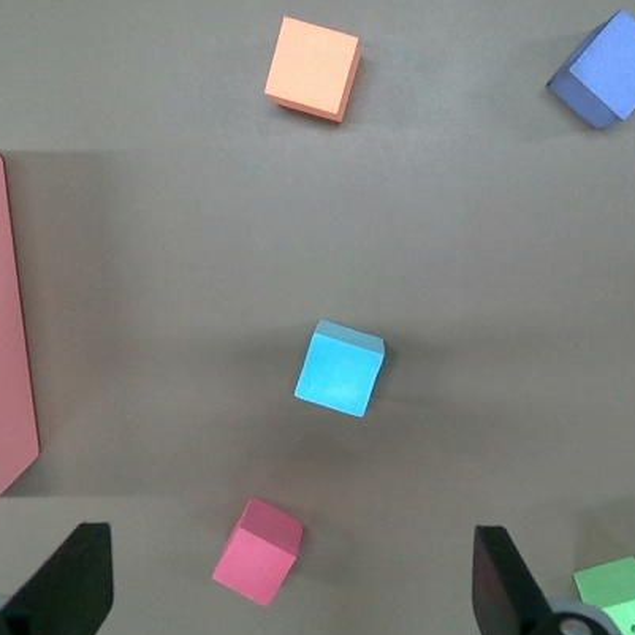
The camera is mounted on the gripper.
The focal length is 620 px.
Fingertips to the block at (619,62), what's the distance?
=> ~44.7 centimetres.
